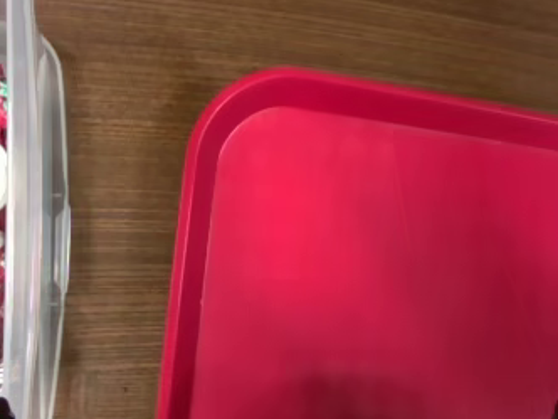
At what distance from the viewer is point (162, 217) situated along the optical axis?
24.8cm

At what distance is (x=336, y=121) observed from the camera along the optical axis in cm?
26.7

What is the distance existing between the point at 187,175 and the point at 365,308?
0.105m

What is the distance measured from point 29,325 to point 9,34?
7.8cm

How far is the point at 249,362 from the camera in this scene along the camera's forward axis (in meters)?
0.247

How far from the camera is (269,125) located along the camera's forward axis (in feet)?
0.852

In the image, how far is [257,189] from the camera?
0.839 ft

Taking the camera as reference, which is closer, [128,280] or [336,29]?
[128,280]

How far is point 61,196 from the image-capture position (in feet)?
0.770

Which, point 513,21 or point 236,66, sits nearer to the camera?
point 236,66

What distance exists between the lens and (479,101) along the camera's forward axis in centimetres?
28.8

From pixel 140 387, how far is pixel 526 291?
19.9 centimetres

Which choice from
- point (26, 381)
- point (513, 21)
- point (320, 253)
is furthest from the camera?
point (513, 21)

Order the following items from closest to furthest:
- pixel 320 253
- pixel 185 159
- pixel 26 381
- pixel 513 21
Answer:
1. pixel 26 381
2. pixel 185 159
3. pixel 320 253
4. pixel 513 21

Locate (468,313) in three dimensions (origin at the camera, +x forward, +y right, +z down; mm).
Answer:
(273, 96, 53)

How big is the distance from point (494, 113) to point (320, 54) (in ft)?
0.303

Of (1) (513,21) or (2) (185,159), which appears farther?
(1) (513,21)

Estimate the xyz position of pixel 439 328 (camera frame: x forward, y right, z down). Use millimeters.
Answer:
(269, 80, 60)

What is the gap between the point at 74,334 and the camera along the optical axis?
234 millimetres

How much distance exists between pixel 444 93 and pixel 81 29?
179 millimetres

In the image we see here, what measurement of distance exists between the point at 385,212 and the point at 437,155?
0.041m

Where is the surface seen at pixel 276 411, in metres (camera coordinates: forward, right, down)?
(0.248, -0.001, 0.093)

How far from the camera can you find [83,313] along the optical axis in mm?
236
